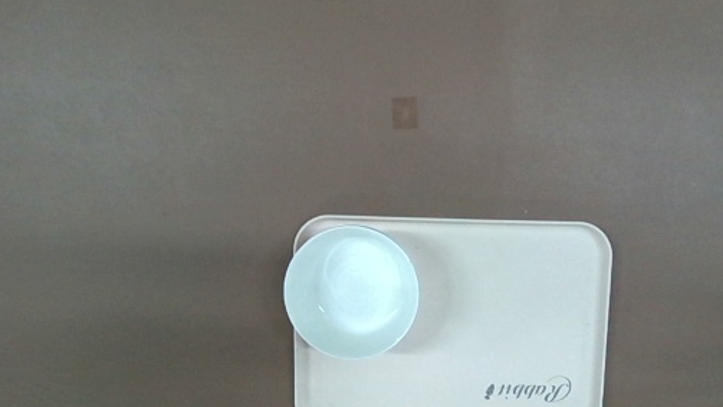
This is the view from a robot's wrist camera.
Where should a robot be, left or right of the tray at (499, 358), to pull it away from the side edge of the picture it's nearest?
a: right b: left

b

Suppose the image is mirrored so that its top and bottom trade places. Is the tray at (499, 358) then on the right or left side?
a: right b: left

a

